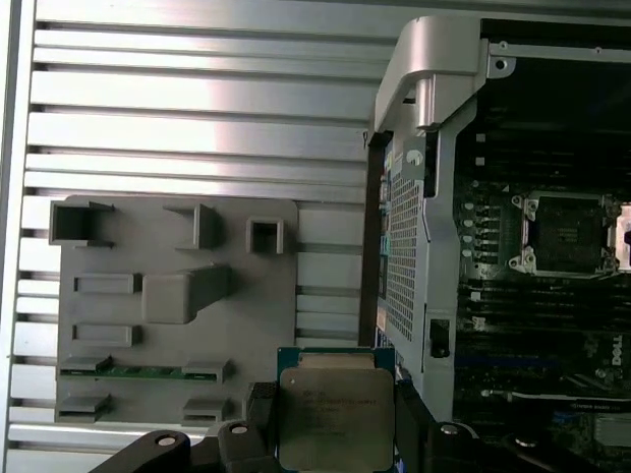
(1) Kindly provide the distance between pixel <403, 160> and pixel <249, 305>. Give it in inches. Number only.
Solution: 8.3
(2) Identify whichever of pixel <249, 305> and pixel <403, 160> lies farther from the camera.
Solution: pixel <249, 305>
(3) For this image, determine the depth of pixel <269, 390>. Give it in inches. Number only.
Solution: 5.7
(4) Estimate how far pixel <309, 173> lies from pixel <269, 390> in the physical scene. Give it in inches. Number only.
Solution: 10.3
(5) what is distance of pixel <465, 119> to the camera
Give it in inches. Number only.
Solution: 8.9
